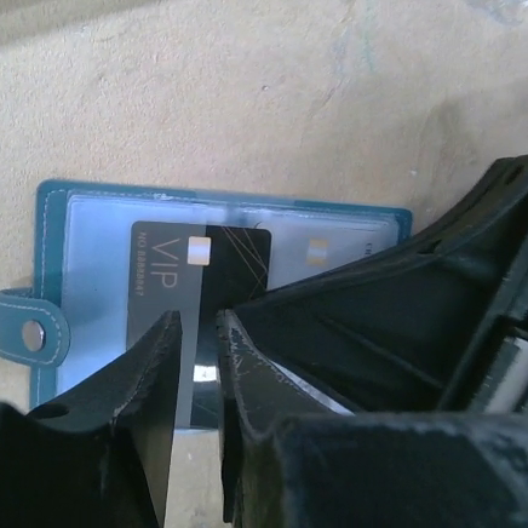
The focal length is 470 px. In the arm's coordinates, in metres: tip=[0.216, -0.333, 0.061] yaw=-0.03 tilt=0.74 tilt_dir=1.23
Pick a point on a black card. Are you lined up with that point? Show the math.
Black card: at (198, 270)
Spot straight below the gripper: (177, 294)
Gap right in the picture ≈ 0.009 m
Gap up in the picture ≈ 0.009 m
Picture right, in the arm's axes = (cos(yaw), sin(yaw)) = (cos(-0.03), sin(-0.03)) = (1.000, -0.030)
Picture up, in the arm's axes = (-sin(yaw), cos(yaw)) = (0.030, 1.000)
Move = gap right · picture right + gap up · picture up = 0.009 · (1.000, -0.030) + 0.009 · (0.030, 1.000) = (0.009, 0.009) m
Target = tip + move = (0.216, -0.333) + (0.009, 0.009) = (0.225, -0.324) m
Distance to move = √(0.009² + 0.009²) = 0.013 m
Lined up (within 0.02 m)? 0.013 < 0.02, so yes
